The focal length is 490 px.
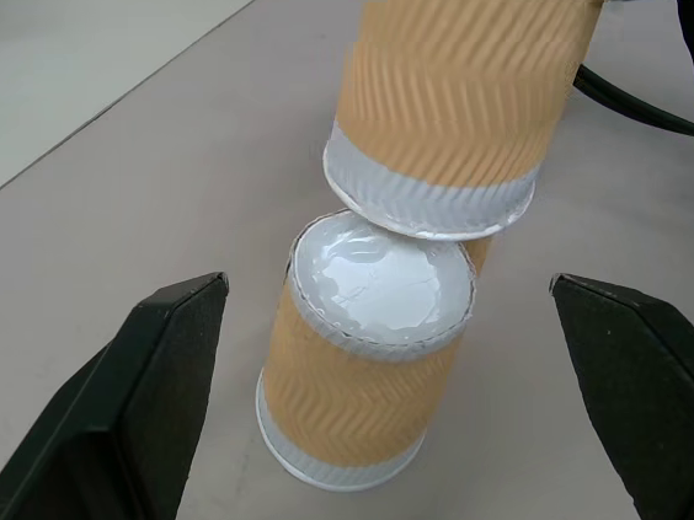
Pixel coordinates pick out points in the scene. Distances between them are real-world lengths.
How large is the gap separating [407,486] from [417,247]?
10.0 cm

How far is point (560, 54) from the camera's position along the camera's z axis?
10.2 centimetres

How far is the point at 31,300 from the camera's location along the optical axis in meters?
0.22

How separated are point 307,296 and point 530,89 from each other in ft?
0.24

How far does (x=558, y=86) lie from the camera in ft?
0.35

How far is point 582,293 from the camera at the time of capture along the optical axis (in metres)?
0.09

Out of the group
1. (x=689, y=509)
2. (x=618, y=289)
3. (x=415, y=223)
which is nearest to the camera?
(x=689, y=509)

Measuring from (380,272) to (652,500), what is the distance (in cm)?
7.7

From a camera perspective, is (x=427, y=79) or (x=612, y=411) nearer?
(x=612, y=411)

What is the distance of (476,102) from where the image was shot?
0.10 meters

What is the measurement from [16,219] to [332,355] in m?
0.21

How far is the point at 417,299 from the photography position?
12.8 centimetres

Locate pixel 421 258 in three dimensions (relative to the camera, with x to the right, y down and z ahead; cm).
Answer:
(2.0, 0.0, 13.2)

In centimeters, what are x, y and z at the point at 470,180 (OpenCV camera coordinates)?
(2.9, -1.9, 11.4)

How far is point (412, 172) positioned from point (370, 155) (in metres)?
0.01

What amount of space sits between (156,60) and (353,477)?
0.33 m

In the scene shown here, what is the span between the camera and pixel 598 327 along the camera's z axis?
8.5 centimetres

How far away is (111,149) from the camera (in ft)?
0.95

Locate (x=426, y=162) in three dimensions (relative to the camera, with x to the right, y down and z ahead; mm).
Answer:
(18, -23, 112)

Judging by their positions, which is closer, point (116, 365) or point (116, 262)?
point (116, 365)

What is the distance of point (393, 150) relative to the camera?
4.47 inches

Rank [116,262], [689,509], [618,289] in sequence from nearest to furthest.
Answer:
[689,509] → [618,289] → [116,262]

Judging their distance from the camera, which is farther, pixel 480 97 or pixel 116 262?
pixel 116 262
